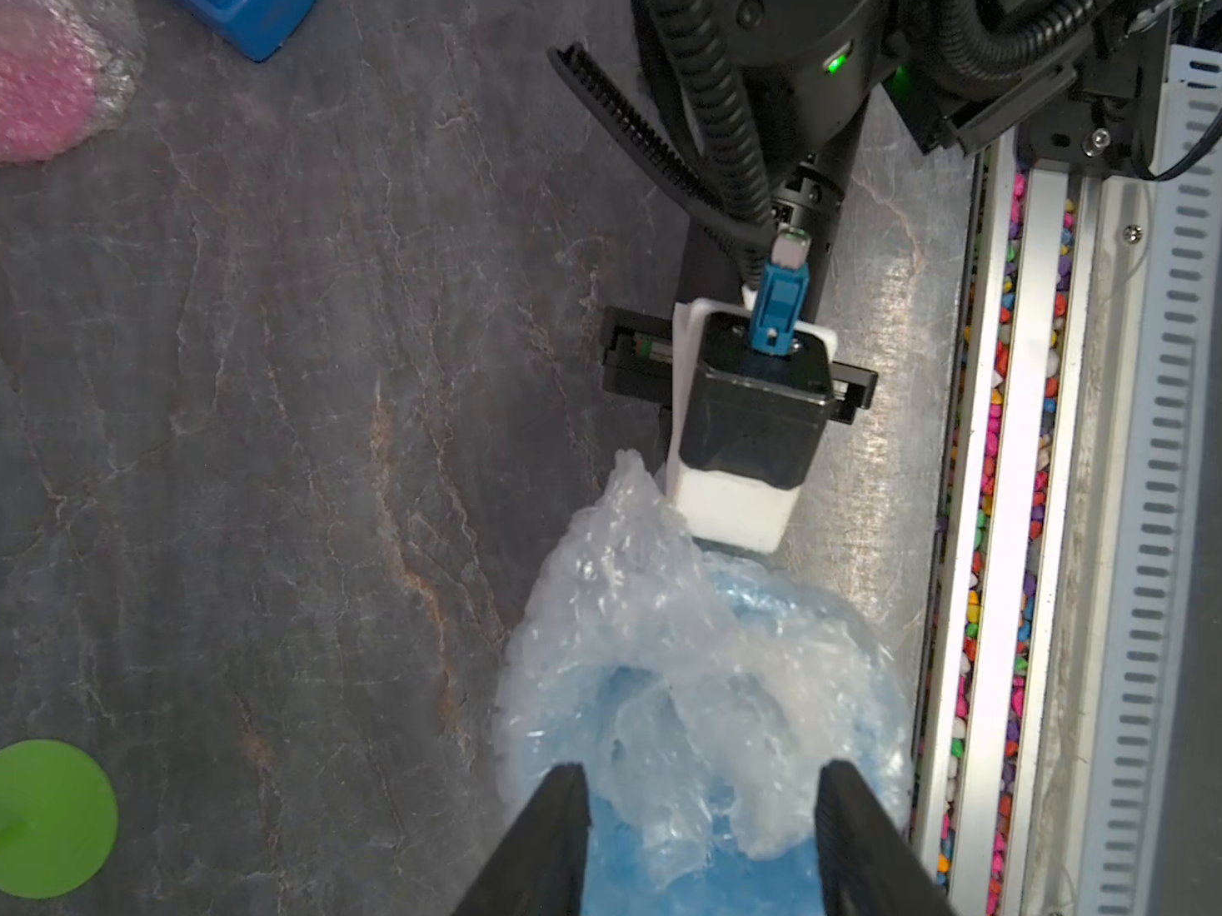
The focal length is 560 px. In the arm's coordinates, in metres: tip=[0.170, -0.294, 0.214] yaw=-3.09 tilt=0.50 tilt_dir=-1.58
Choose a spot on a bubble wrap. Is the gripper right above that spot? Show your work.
Bubble wrap: at (642, 617)
Going straight down, the gripper lands at: (677, 593)
Gap right in the image ≈ -0.009 m
Gap up in the image ≈ 0.022 m, after correcting for the viewing angle (in raw pixels, the point is below the landing spot)
Image right, in the arm's axes = (cos(yaw), sin(yaw)) = (cos(-3.09), sin(-3.09)) = (-0.999, -0.052)
Image up, in the arm's axes = (-sin(yaw), cos(yaw)) = (0.052, -0.999)
Move = gap right × image right + gap up × image up = -0.009 × (-0.999, -0.052) + 0.022 × (0.052, -0.999) = (0.010, -0.022) m
Target = tip + move = (0.170, -0.294) + (0.010, -0.022) = (0.180, -0.316) m
Length of the move = √(0.010² + (-0.022)²) = 0.024 m
Lined up (within 0.02 m)? 0.024 ≥ 0.02, so no
